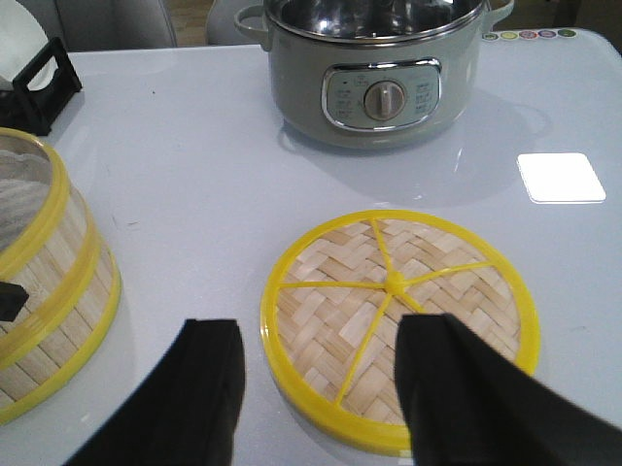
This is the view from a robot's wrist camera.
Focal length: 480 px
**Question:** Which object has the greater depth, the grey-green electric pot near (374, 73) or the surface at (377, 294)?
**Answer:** grey-green electric pot near (374, 73)

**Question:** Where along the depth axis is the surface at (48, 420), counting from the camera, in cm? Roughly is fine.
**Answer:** 36

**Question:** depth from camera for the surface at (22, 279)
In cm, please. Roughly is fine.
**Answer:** 32

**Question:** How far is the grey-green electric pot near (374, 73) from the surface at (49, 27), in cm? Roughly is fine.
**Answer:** 74

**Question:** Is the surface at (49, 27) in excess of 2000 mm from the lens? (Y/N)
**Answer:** N

